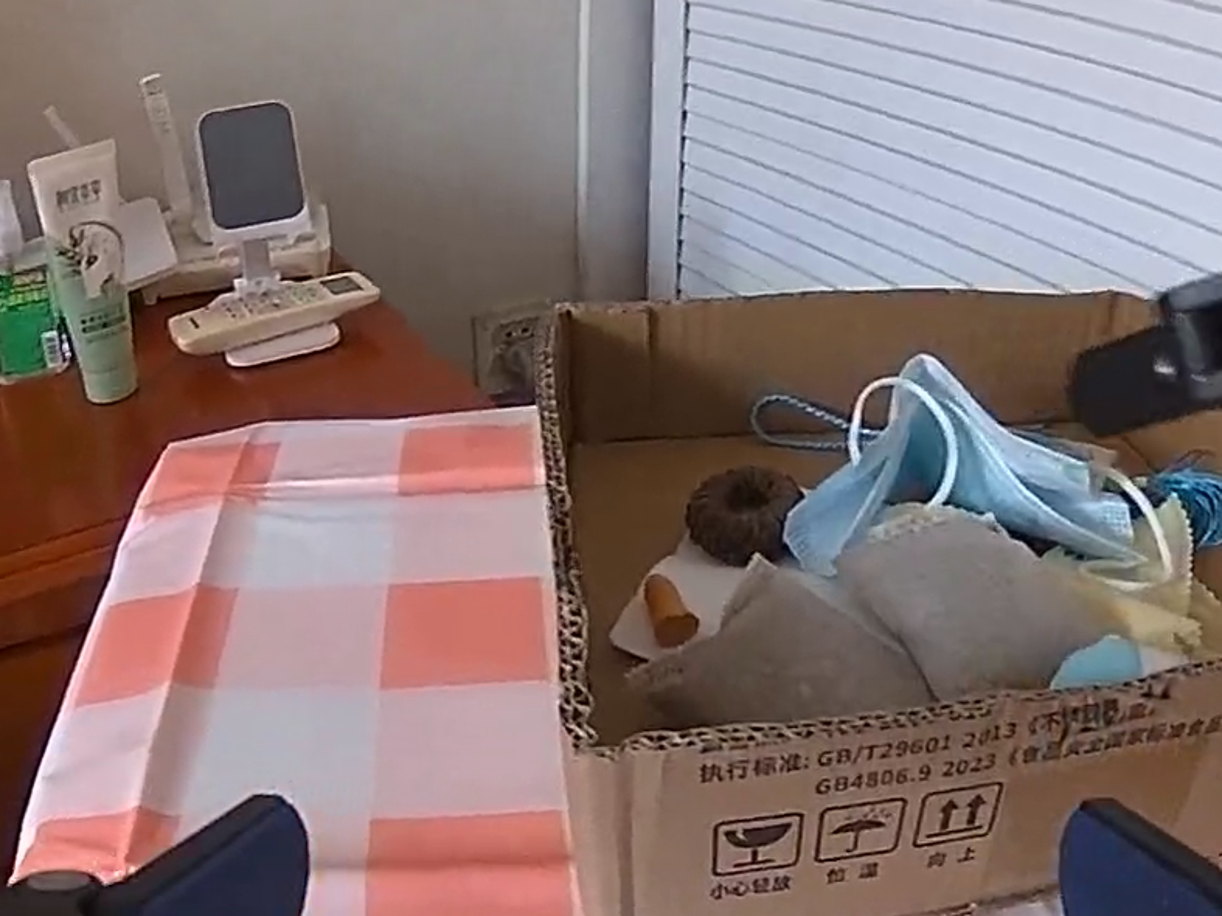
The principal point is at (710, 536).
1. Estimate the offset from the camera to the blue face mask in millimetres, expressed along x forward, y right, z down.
[386, 88, -30]
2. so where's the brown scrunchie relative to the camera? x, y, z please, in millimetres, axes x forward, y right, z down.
[378, 18, -6]
